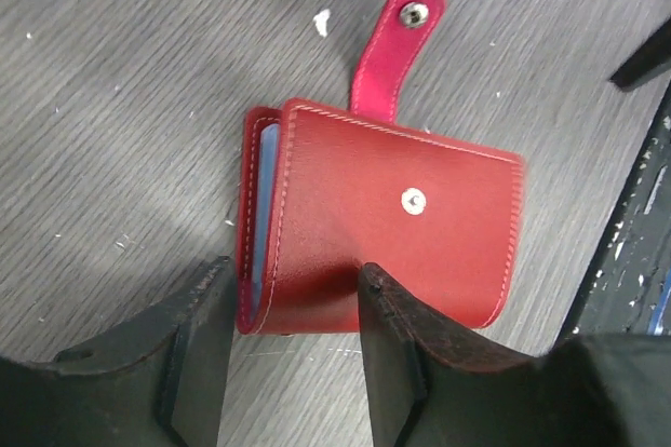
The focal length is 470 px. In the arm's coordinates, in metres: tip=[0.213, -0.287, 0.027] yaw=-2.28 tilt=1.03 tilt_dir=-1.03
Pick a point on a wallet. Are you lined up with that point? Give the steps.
Wallet: at (367, 190)
Where the gripper would land if lowered straight down: (294, 268)
Offset right in the image: about 0.025 m
Offset up in the image: about 0.025 m
Image right, in the arm's axes = (cos(yaw), sin(yaw)) = (cos(-2.28), sin(-2.28)) = (-0.651, -0.759)
Image up, in the arm's axes = (-sin(yaw), cos(yaw)) = (0.759, -0.651)
Move = offset right * image right + offset up * image up = 0.025 * (-0.651, -0.759) + 0.025 * (0.759, -0.651) = (0.003, -0.035) m
Goal = tip + move = (0.213, -0.287) + (0.003, -0.035) = (0.216, -0.322) m
Length of the move = sqrt(0.003^2 + (-0.035)^2) = 0.035 m
Lined up (within 0.02 m)? 0.035 >= 0.02, so no
